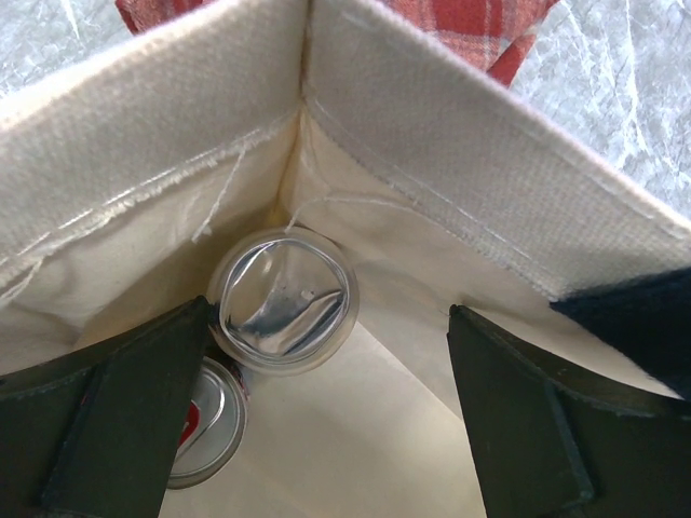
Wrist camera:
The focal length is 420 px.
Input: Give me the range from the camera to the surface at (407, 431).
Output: around 0.306 meters
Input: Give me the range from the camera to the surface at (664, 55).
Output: around 0.375 meters
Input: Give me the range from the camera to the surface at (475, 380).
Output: around 0.116 meters
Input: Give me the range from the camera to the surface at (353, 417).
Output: around 0.299 meters
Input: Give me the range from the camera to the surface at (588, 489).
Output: around 0.066 meters
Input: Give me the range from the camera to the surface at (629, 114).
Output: around 0.364 meters
